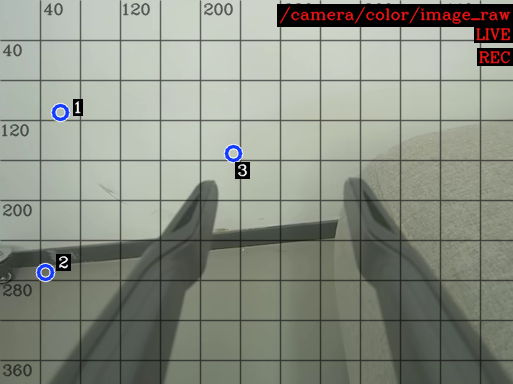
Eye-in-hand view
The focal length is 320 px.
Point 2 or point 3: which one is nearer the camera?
Looks like point 3.
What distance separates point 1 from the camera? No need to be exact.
57 cm from the camera.
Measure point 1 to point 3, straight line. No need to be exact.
My estimate is 31 cm.
